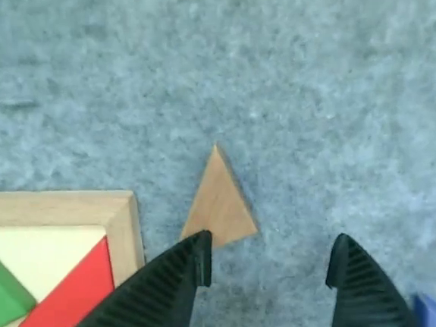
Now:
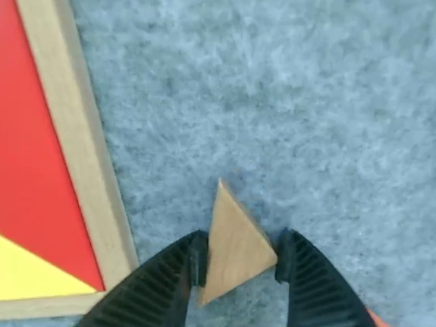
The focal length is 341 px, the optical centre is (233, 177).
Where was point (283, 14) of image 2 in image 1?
[290, 262]
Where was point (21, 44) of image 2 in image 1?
[107, 274]
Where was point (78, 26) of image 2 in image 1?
[145, 254]
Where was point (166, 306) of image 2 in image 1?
on the gripper
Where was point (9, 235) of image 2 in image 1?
out of view
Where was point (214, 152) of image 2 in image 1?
out of view
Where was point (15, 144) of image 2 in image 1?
out of view
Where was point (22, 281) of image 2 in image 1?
out of view
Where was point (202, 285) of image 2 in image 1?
on the gripper
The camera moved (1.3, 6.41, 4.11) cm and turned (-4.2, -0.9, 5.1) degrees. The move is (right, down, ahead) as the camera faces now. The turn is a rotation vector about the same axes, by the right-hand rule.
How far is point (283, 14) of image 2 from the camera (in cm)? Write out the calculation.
Same point in image 1: (290, 262)
Lens distortion: small
Without the rotation = (290, 262) rotated by (4.2, 0.9, -5.1) degrees = (301, 231)
Shift in y = 231 − 14 = 217 px
Pixels from centre = 231 − 177 = 54 px
Depth = (focal length × move down − pixels from centre × move ahead) ÷ shift = (341 × 6.41 − 54 × 4.11) ÷ 217 = (2185.81 − 221.94) ÷ 217 = 1963.87 ÷ 217 = 9.1 cm
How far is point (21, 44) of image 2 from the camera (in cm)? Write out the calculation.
Same point in image 1: (107, 274)
Lens distortion: small
Without the rotation = (107, 274) rotated by (4.2, 0.9, -5.1) degrees = (123, 257)
Shift in y = 257 − 44 = 213 px
Pixels from centre = 257 − 177 = 80 px
Depth = (focal length × move down − pixels from centre × move ahead) ÷ shift = (341 × 6.41 − 80 × 4.11) ÷ 213 = (2185.81 − 328.8) ÷ 213 = 1857.01 ÷ 213 = 8.7 cm
